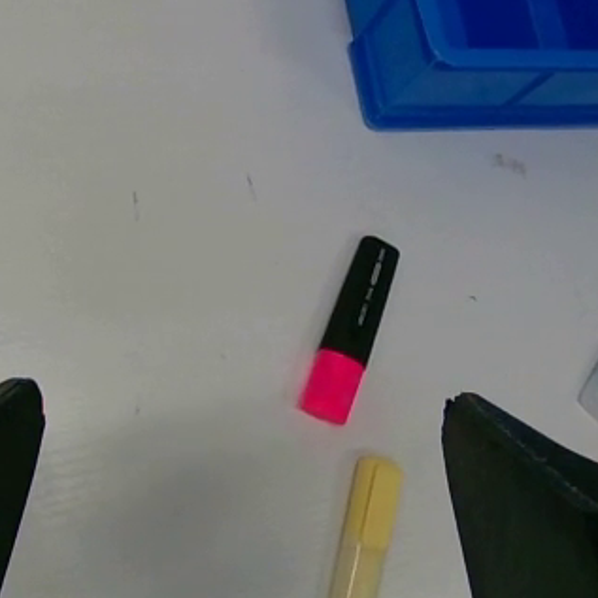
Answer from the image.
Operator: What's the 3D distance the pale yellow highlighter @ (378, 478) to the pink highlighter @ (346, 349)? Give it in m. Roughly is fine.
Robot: They're about 0.07 m apart.
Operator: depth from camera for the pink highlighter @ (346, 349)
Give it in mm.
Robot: I'd say 384 mm.
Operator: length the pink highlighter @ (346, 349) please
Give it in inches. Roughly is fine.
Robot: 4 in.
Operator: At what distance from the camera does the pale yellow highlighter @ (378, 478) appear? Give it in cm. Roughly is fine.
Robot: About 38 cm from the camera.
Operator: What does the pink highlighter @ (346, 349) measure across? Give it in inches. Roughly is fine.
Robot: About 1 in.
